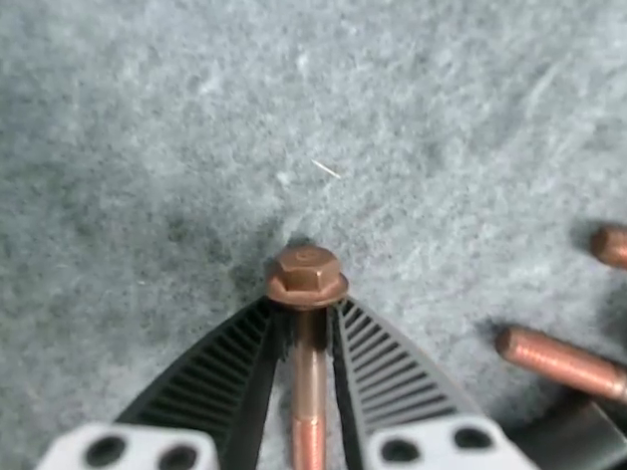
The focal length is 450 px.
Please compute the straight-line distance between the spot at <182, 239> and the spot at <220, 337>.
A. 5 cm
B. 3 cm

B. 3 cm

How far from the camera would you say the spot at <300, 40> is?
A. 10 cm
B. 3 cm
C. 19 cm
D. 5 cm

A. 10 cm

Based on this photo, what's the distance between the spot at <265, 377> and the spot at <467, 79>?
A. 8 cm
B. 28 cm
C. 5 cm
D. 15 cm

A. 8 cm

